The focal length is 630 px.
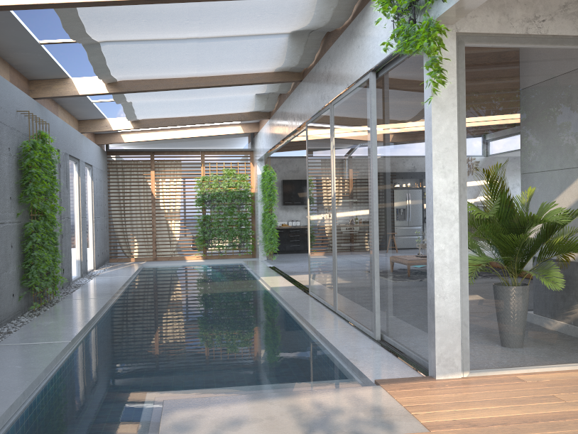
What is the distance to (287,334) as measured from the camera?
7.11 m

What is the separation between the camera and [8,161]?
803 centimetres

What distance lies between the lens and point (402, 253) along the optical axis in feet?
19.0

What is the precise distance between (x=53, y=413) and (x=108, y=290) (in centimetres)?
671

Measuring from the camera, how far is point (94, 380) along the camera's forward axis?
5342 millimetres

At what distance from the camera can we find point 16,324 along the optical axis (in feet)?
25.4

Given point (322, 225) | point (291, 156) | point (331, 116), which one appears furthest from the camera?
point (291, 156)

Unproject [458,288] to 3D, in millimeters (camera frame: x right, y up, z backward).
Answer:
(1302, -551, -4824)

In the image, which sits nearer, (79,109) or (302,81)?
(302,81)

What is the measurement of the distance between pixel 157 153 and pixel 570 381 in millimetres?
14616

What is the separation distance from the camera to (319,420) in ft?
13.0

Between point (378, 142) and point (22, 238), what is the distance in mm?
5112

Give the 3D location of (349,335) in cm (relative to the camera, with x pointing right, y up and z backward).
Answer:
(64, -126, -670)

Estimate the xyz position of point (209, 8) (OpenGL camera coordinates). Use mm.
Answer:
(-829, 2168, -6563)

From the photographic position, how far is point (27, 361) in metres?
5.74

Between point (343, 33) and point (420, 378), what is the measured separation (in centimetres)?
429

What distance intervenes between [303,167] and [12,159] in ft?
41.3

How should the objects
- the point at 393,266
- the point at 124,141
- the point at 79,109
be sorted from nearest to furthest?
the point at 393,266 < the point at 79,109 < the point at 124,141

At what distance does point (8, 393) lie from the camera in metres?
4.72

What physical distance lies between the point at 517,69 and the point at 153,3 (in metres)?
3.27

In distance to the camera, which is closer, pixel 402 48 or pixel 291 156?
pixel 402 48

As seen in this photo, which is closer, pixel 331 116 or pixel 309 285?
pixel 331 116

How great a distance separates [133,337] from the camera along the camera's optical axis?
718 cm
